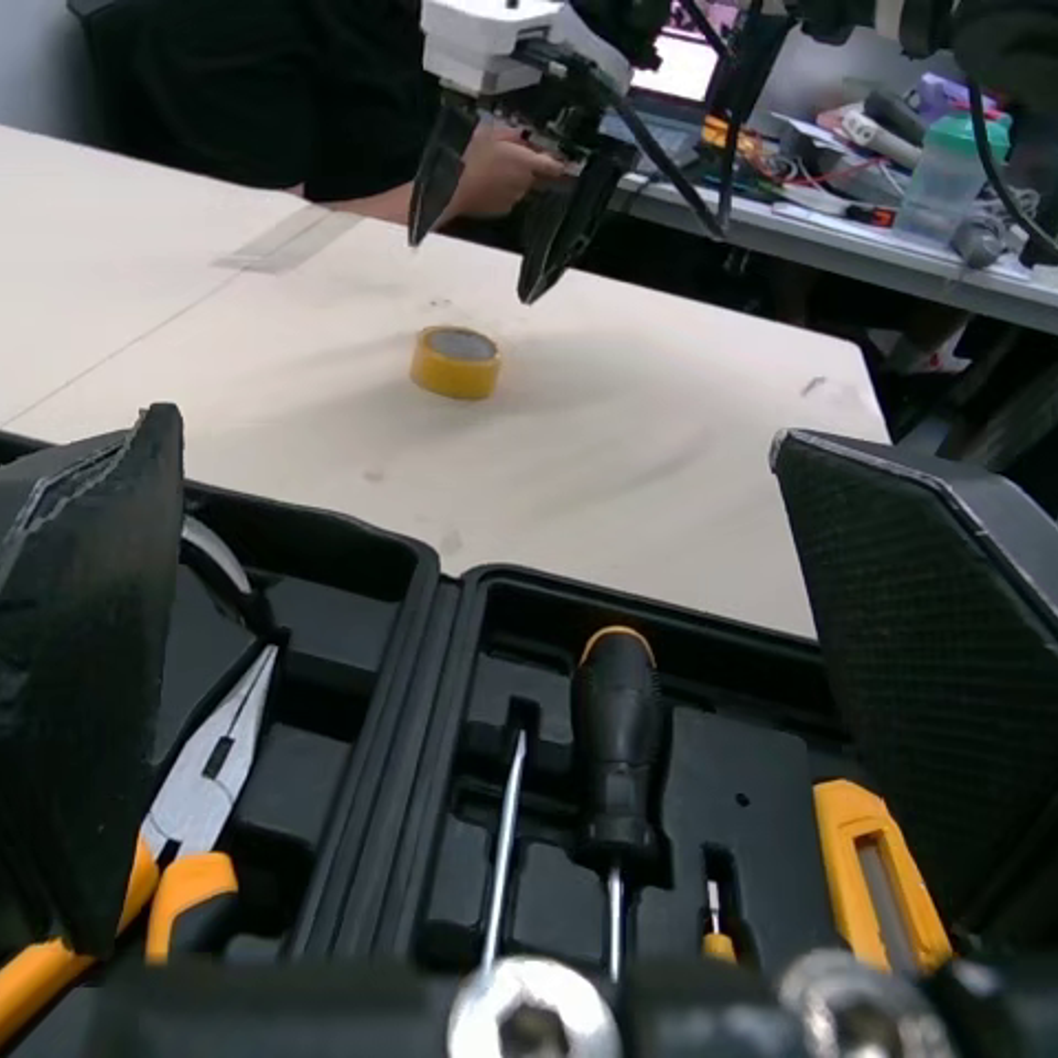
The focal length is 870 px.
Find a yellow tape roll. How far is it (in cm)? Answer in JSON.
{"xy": [455, 358], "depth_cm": 47.1}
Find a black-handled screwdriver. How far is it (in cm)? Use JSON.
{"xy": [622, 717], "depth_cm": 23.6}
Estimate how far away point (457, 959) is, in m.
0.190
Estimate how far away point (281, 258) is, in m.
0.632
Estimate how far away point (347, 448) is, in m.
0.413
